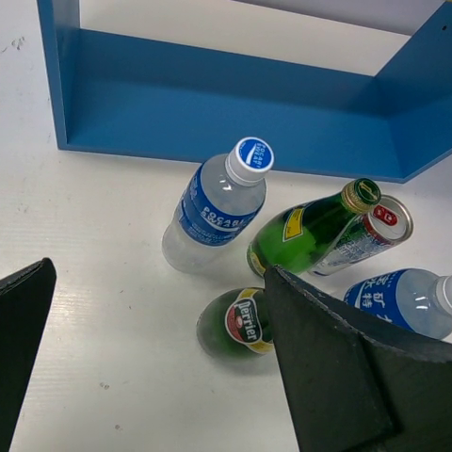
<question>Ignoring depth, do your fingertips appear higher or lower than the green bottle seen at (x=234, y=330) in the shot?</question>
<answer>Higher.</answer>
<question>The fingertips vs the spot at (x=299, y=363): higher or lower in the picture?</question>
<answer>Higher.</answer>
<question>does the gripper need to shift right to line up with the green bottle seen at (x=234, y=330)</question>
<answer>Yes.</answer>
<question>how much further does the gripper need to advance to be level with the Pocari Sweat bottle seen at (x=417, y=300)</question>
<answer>5.8 centimeters.</answer>
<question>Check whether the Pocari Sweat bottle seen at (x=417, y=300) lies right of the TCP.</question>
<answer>Yes.</answer>
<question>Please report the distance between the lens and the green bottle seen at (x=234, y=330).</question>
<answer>31.2 centimeters.</answer>
